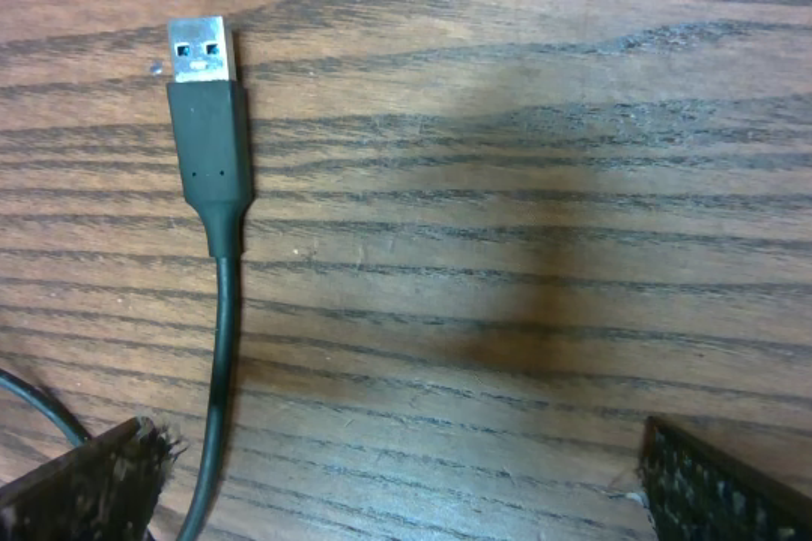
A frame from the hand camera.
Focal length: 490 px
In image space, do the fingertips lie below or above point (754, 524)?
above

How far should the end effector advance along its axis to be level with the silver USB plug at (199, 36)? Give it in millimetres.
37 mm

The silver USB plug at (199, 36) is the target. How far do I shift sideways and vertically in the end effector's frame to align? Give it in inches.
left: 1.7 in; up: 2.9 in

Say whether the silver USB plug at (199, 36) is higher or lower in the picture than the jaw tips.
higher

